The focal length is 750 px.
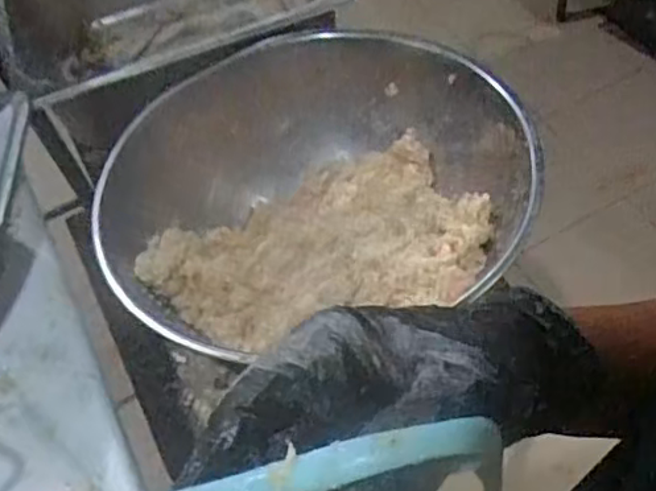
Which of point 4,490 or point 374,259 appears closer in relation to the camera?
point 4,490

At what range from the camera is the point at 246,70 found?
63.4cm

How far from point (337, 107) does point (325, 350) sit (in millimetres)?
449

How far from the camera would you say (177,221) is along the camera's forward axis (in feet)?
2.033

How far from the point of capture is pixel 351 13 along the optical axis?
712 millimetres

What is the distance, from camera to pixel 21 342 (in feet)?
1.522

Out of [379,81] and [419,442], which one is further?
[379,81]

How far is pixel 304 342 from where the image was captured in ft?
0.826

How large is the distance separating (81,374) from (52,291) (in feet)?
0.236

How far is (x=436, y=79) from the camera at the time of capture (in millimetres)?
624

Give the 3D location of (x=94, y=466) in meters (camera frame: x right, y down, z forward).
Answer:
(-0.120, 0.115, 0.409)

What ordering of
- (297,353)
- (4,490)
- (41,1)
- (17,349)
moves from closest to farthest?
1. (297,353)
2. (4,490)
3. (17,349)
4. (41,1)

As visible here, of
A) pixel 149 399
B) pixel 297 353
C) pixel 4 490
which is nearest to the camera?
pixel 297 353

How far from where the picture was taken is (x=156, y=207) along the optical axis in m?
0.610

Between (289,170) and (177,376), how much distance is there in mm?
203

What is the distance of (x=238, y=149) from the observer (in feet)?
2.147

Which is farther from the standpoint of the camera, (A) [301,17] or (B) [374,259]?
(A) [301,17]

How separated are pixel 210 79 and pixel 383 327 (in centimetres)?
41.8

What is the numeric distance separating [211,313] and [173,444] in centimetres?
11.4

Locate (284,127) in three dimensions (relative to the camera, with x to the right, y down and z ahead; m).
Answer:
(-0.036, -0.102, 0.666)

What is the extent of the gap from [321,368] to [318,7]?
1.684ft

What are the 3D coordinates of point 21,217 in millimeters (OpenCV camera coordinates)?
(-199, -18, 528)

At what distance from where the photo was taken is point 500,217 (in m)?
0.580
